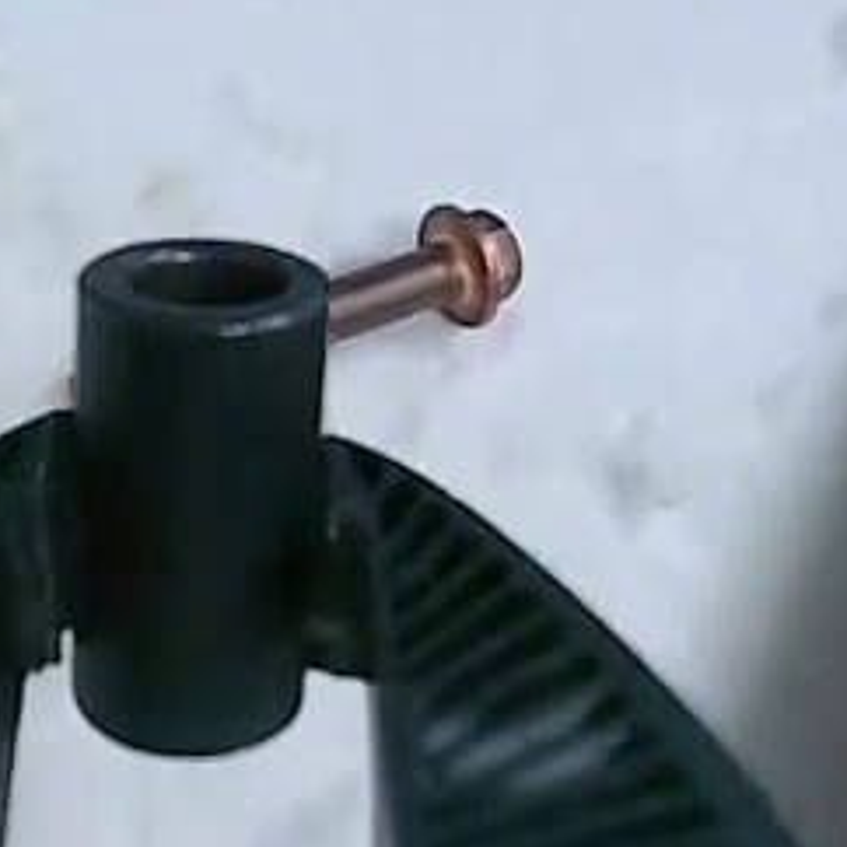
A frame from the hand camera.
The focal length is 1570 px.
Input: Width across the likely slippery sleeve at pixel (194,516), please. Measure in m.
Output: 0.021m
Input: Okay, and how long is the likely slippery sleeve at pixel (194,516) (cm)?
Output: 4.4cm
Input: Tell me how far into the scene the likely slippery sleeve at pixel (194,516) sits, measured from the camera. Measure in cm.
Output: 12.9cm
